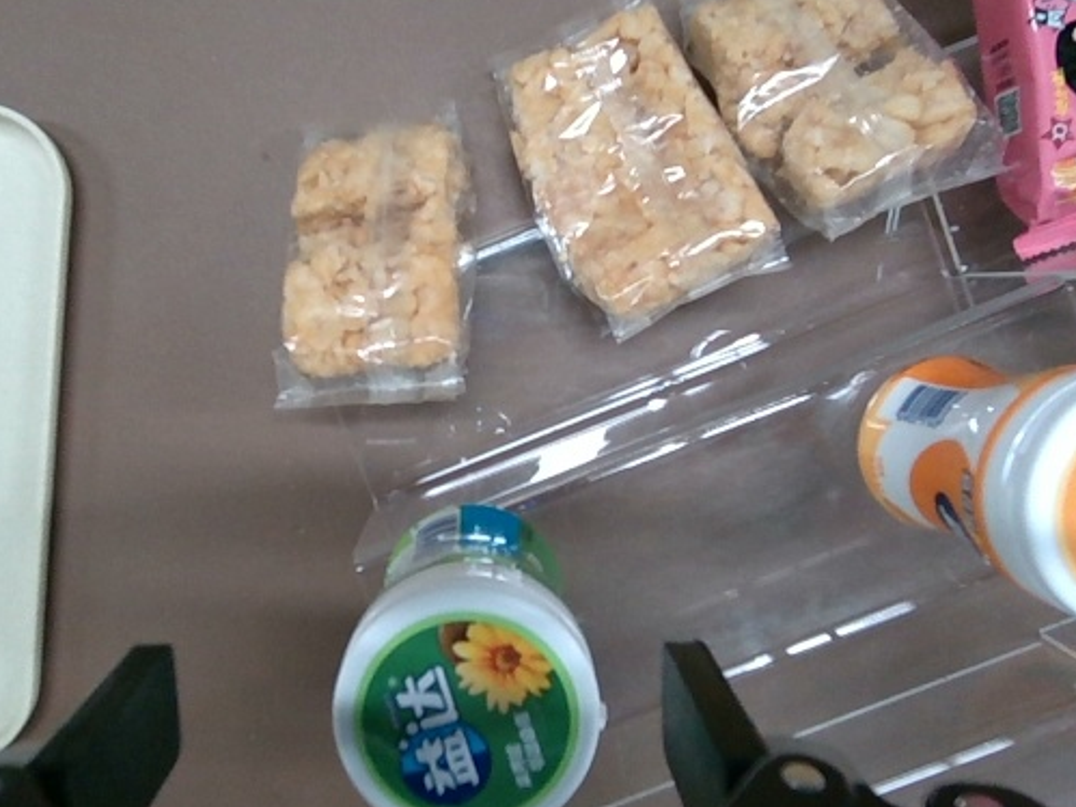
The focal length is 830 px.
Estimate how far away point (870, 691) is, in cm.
33.3
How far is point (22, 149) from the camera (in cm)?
33.0
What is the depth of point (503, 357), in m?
0.331
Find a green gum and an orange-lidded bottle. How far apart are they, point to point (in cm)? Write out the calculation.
Green gum: pixel (471, 700), depth ≈ 16.5 cm
Orange-lidded bottle: pixel (1031, 486), depth ≈ 16.5 cm
Gap across the image ≈ 12.0 cm
Depth gap = 16.5 − 16.5 = 0.0 cm
Distance = √(gap across the image² + depth gap²) = √(12.0² + 0.0²) = 12.0 cm
